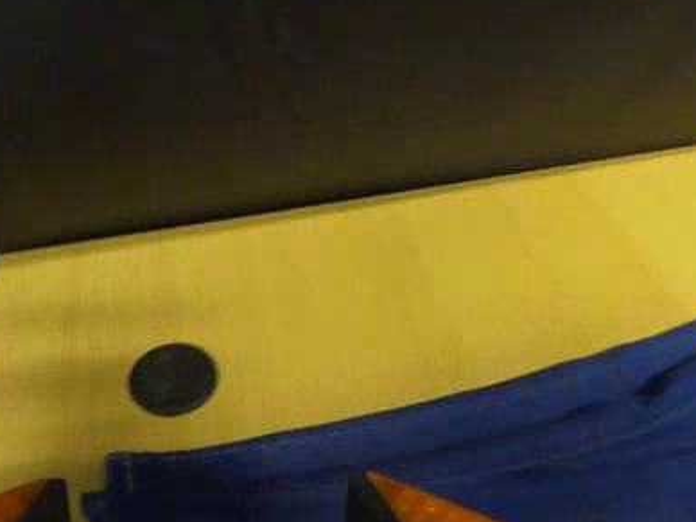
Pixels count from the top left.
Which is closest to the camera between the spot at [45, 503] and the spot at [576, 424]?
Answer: The spot at [45, 503].
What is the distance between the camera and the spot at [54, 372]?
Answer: 30.9cm.
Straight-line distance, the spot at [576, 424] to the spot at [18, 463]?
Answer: 30.7cm.
